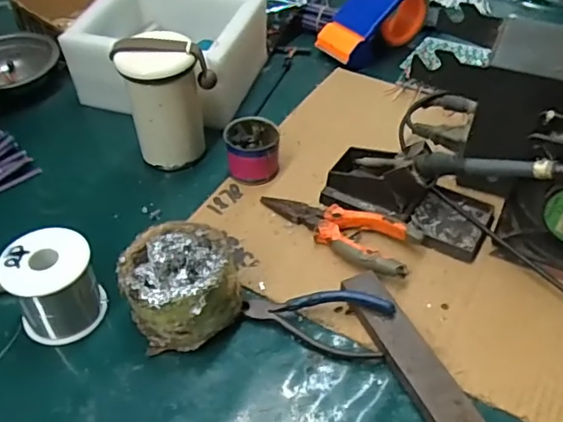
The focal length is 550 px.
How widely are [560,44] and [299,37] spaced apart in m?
0.409

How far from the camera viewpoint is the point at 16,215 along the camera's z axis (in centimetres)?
55.8

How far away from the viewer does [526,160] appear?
42.9 cm

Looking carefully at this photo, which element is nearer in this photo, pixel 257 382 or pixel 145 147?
pixel 257 382

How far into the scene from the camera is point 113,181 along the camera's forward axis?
1.947 feet

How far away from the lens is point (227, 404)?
15.77 inches

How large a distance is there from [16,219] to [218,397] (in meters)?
0.297

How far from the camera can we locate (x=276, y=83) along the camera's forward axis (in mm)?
708

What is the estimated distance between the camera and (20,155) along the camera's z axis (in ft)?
2.003

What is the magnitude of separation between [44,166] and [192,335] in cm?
30.5

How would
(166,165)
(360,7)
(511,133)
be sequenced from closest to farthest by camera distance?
1. (511,133)
2. (166,165)
3. (360,7)

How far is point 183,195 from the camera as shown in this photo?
570mm

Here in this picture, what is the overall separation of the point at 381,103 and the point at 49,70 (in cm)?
44.5

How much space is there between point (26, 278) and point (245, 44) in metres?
0.381

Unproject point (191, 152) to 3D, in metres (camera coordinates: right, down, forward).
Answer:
(-0.096, -0.063, 0.585)

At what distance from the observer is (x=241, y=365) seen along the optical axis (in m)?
0.423

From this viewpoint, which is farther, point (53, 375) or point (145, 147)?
point (145, 147)

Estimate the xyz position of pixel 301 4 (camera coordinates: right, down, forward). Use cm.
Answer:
(2.9, -30.3, 81.2)

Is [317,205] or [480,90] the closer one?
[480,90]

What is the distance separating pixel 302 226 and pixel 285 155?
112 mm

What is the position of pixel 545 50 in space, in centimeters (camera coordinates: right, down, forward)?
(22.7, -13.8, 48.0)

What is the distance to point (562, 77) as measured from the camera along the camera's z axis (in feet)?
1.464

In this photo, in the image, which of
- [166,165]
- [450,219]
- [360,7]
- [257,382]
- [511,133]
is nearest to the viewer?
[257,382]
